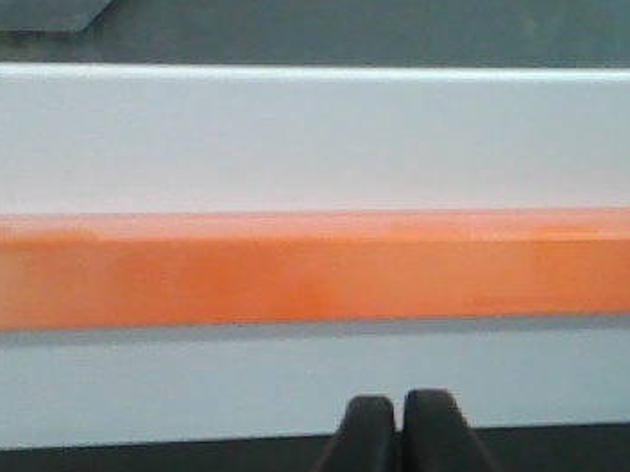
The gripper's remaining advance to be level with the orange bar is 3.7 inches.
The horizontal offset in the image from the tool tip to the orange bar is 1.4 inches to the left.
